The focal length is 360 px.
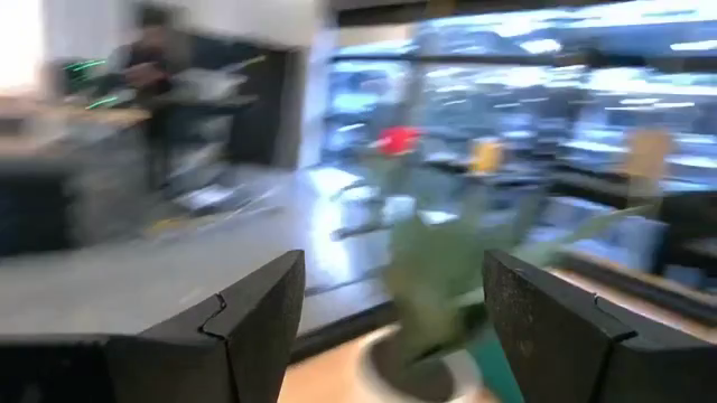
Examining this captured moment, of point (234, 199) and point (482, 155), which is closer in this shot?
point (482, 155)

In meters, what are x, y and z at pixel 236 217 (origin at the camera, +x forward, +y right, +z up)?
(3.088, -1.066, -0.106)

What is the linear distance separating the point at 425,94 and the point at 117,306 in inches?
114.97

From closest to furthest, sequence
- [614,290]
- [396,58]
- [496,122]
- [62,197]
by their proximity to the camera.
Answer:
[614,290], [62,197], [496,122], [396,58]

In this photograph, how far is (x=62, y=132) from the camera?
89.92 inches

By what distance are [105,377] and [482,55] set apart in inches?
139.19

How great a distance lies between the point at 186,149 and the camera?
3018 mm

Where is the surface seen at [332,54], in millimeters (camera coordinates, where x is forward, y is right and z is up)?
(3881, -321, 1621)

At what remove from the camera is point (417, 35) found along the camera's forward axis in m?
3.435

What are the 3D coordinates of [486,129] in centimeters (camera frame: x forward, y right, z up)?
(314.7, 108.4, 66.1)

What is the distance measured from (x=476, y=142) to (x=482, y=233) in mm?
2215

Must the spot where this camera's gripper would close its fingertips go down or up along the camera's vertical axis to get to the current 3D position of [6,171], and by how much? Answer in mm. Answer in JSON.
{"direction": "up", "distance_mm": 198}

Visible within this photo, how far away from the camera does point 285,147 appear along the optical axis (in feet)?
12.637

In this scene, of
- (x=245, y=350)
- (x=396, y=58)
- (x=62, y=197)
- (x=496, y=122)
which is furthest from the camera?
(x=396, y=58)

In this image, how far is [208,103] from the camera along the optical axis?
3.096 meters

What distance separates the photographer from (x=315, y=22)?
3.662m

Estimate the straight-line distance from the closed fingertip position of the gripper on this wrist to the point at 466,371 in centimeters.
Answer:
23.2

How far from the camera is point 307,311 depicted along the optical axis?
1.972 m

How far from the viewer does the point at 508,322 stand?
8.9cm

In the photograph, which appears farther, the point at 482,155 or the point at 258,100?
the point at 258,100

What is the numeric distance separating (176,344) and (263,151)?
3.838m

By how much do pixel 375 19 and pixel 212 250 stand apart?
2717 millimetres

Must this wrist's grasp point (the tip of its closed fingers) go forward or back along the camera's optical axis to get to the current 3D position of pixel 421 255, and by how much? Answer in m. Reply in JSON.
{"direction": "forward", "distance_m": 0.127}

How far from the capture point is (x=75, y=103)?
2401 millimetres

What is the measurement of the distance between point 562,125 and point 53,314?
3335 mm

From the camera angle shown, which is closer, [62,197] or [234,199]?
[62,197]

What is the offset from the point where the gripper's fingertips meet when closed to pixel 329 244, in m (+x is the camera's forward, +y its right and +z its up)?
(2.755, -0.263, -0.291)
